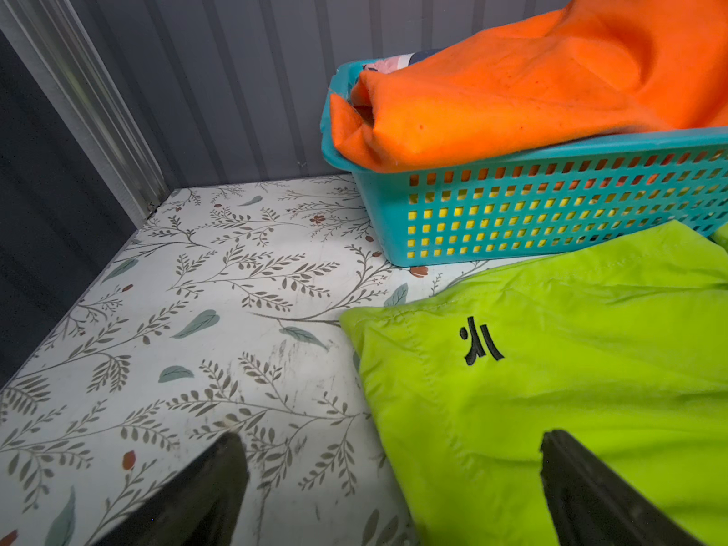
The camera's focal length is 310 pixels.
<question>Please tell me the depth of pixel [118, 528] as seen from the camera. (in mm)</question>
<answer>It's about 67mm away.</answer>
<question>Tell me how far into the scene pixel [148, 369] sits, measured from the camera. (in mm)</question>
<answer>That's 223mm.</answer>
<question>Pixel [208, 299] and pixel [65, 421]: which one is nearer to the camera?</question>
<answer>Going with pixel [65, 421].</answer>
<question>Check whether pixel [681, 194] lies at a greater depth than pixel [473, 159].</question>
<answer>Yep</answer>
<question>Depth estimate for pixel [502, 367], please. (in mm)</question>
<answer>184mm or so.</answer>
